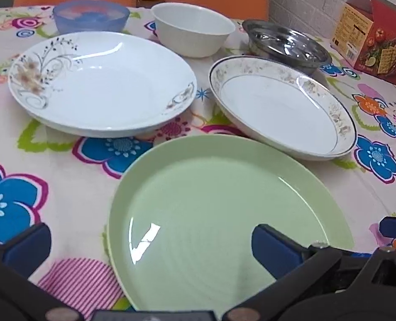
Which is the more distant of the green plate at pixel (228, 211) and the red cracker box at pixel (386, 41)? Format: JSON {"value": "red cracker box"}
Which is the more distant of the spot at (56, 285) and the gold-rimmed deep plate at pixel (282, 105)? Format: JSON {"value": "gold-rimmed deep plate at pixel (282, 105)"}
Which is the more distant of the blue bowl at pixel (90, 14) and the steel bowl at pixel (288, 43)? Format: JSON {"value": "steel bowl"}
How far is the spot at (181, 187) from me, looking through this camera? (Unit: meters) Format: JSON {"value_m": 0.239}
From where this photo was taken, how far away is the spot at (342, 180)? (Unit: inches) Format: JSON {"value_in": 11.8}
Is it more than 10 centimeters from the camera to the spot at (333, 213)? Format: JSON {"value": true}
